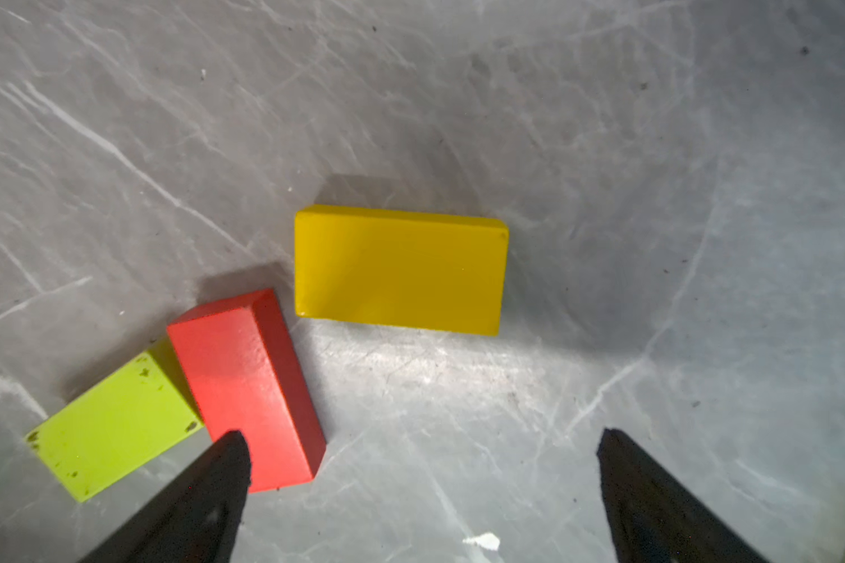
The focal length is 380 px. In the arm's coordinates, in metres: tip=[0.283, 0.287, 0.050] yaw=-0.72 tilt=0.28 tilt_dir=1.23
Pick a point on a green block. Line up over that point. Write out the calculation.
Green block: pixel (126, 421)
Where the gripper would land: (429, 369)
Offset right in the picture ≈ -0.099 m
Offset up in the picture ≈ -0.013 m
Picture right, in the arm's axes = (cos(yaw), sin(yaw)) = (cos(-0.72), sin(-0.72)) = (0.752, -0.659)
Picture up, in the arm's axes = (-sin(yaw), cos(yaw)) = (0.659, 0.752)
Move = offset right × picture right + offset up × picture up = -0.099 × (0.752, -0.659) + (-0.013) × (0.659, 0.752) = (-0.083, 0.055) m
New position = tip + move = (0.283, 0.287) + (-0.083, 0.055) = (0.200, 0.342) m
Distance to move = √((-0.083)² + 0.055²) = 0.100 m
Already lined up (within 0.02 m)? 0.100 ≥ 0.02, so no
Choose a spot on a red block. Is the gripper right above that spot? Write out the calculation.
Red block: pixel (231, 337)
Where the gripper would land: (429, 369)
Offset right in the picture ≈ -0.059 m
Offset up in the picture ≈ 0.017 m
Picture right, in the arm's axes = (cos(yaw), sin(yaw)) = (cos(-0.72), sin(-0.72)) = (0.752, -0.659)
Picture up, in the arm's axes = (-sin(yaw), cos(yaw)) = (0.659, 0.752)
Move = offset right × picture right + offset up × picture up = -0.059 × (0.752, -0.659) + 0.017 × (0.659, 0.752) = (-0.033, 0.052) m
New position = tip + move = (0.283, 0.287) + (-0.033, 0.052) = (0.250, 0.339) m
Distance to move = √((-0.033)² + 0.052²) = 0.062 m
Lined up (within 0.02 m)? 0.062 ≥ 0.02, so no
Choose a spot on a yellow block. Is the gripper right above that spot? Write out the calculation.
Yellow block: pixel (403, 269)
Where the gripper would land: (429, 369)
Offset right in the picture ≈ -0.007 m
Offset up in the picture ≈ 0.038 m
Picture right, in the arm's axes = (cos(yaw), sin(yaw)) = (cos(-0.72), sin(-0.72)) = (0.752, -0.659)
Picture up, in the arm's axes = (-sin(yaw), cos(yaw)) = (0.659, 0.752)
Move = offset right × picture right + offset up × picture up = -0.007 × (0.752, -0.659) + 0.038 × (0.659, 0.752) = (0.020, 0.033) m
New position = tip + move = (0.283, 0.287) + (0.020, 0.033) = (0.303, 0.320) m
Distance to move = √(0.020² + 0.033²) = 0.039 m
Lined up (within 0.02 m)? 0.039 ≥ 0.02, so no
